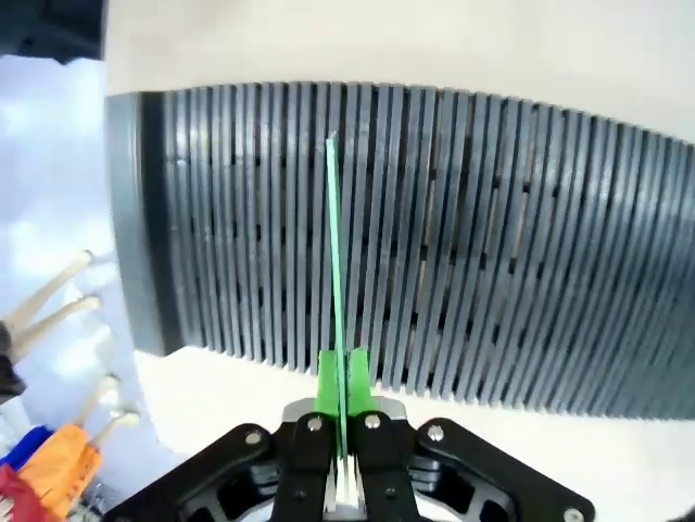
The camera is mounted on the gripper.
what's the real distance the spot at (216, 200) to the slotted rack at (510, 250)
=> About 0.168 meters.
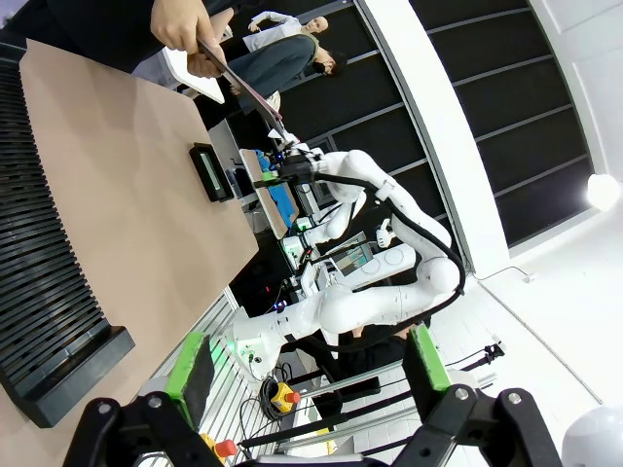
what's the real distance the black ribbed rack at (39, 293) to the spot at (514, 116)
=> About 5.647 meters.
